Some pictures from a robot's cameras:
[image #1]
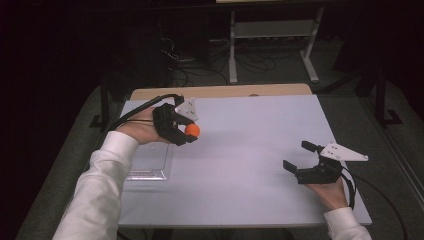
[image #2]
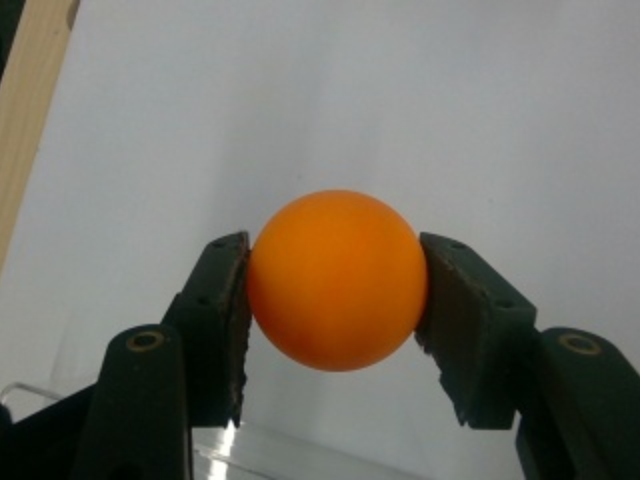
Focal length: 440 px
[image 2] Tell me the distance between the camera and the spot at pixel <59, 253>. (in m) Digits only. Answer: 0.347
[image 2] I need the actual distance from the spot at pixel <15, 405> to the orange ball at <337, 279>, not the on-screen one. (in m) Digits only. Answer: 0.377
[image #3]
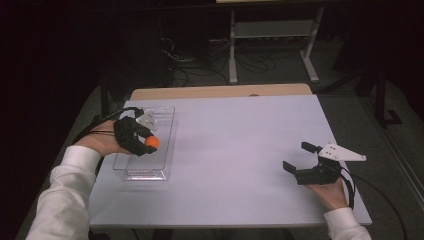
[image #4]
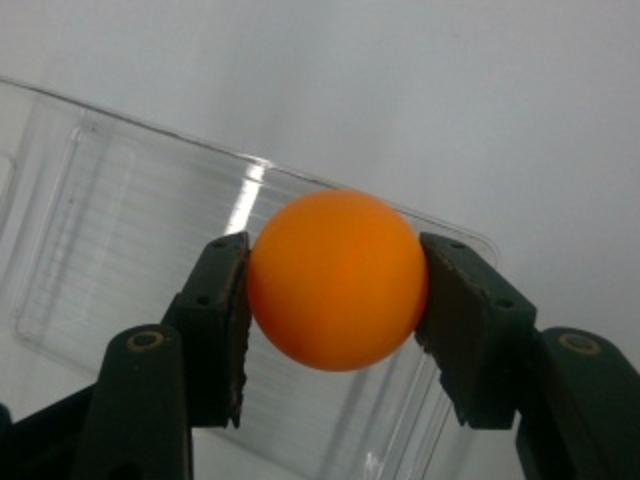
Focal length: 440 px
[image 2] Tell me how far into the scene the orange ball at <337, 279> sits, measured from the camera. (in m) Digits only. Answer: 0.075
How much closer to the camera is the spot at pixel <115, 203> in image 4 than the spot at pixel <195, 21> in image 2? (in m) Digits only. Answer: 0.084
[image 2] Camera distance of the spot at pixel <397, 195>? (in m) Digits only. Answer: 0.292
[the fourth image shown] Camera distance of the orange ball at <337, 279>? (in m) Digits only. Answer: 0.075
